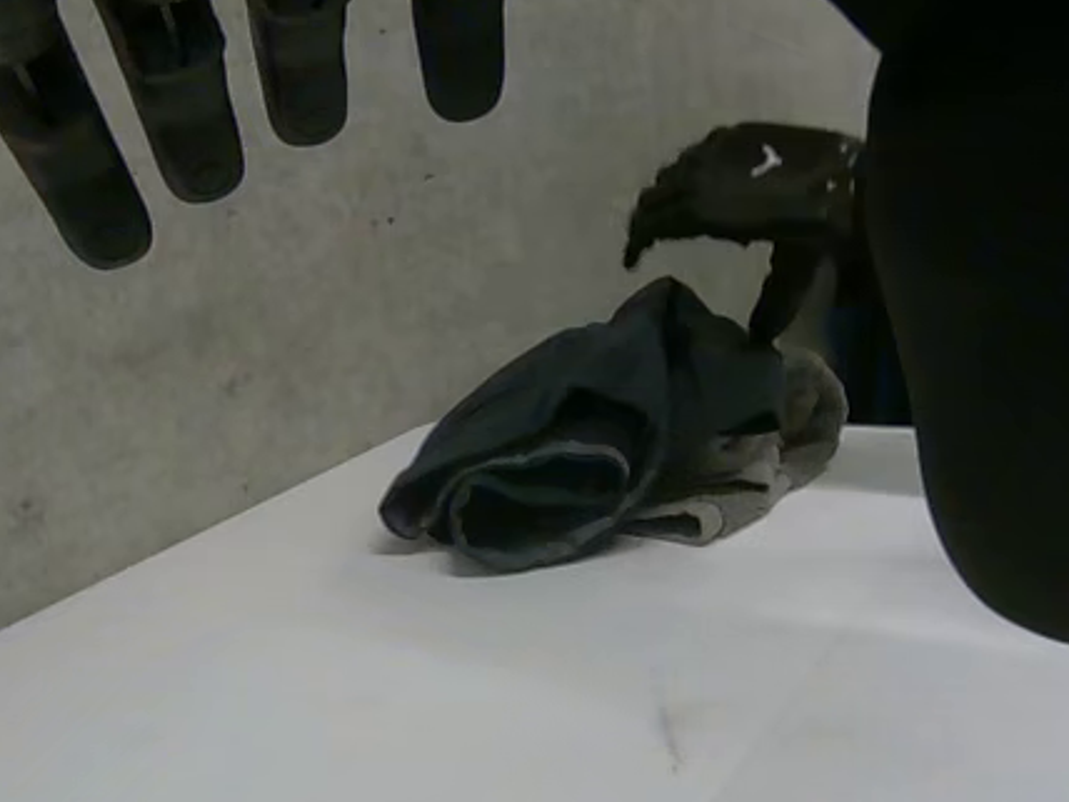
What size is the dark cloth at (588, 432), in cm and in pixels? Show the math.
True size ~ 24.6 cm
Edge pixels: (432, 535), (745, 330)
Size in pixels = sqrt((745 - 432)**2 + (535 - 330)**2) = 374 px
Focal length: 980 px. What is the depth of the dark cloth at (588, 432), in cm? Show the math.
Distance = focal length * true size / size in pixels = 980 * 24.6 / 374 = 64.5 cm
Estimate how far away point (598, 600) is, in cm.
56.5
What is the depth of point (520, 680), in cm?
49.6
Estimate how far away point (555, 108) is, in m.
1.171
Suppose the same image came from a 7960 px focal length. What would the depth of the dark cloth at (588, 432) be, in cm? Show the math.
Distance = focal length * true size / size in pixels = 7960 * 24.6 / 374 = 523.6 cm
